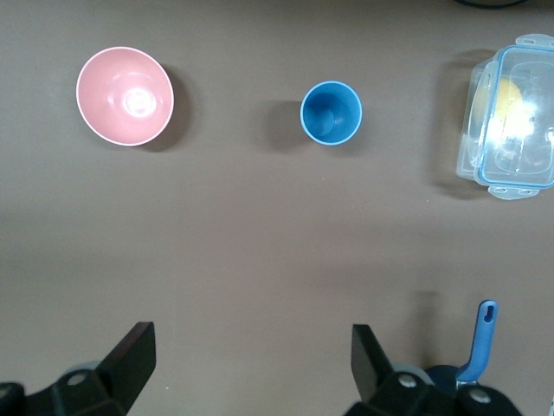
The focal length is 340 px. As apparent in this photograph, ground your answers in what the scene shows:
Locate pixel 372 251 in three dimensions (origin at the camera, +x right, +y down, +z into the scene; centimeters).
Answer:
(16.6, 7.5, 59.4)

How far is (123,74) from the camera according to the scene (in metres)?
0.505

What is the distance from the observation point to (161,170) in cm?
54.9

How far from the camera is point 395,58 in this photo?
0.542m

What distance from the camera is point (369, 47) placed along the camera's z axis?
1.759 feet

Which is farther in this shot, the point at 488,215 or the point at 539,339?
the point at 539,339

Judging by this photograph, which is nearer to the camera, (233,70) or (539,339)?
(233,70)

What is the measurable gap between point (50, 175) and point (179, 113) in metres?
0.234

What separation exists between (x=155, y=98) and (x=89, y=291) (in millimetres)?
347

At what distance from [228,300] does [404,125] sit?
16.78 inches

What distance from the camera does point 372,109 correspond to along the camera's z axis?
553 mm

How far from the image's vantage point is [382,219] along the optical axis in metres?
0.585

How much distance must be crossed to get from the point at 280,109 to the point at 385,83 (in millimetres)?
178

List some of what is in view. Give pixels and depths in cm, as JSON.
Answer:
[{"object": "pink bowl", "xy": [125, 95], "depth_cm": 51.8}]

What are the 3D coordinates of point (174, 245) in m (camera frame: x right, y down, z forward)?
(-0.178, 0.062, 0.570)

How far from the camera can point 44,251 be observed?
55.8 cm

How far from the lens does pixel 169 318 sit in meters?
0.591

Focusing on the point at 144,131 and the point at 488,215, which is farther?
the point at 488,215
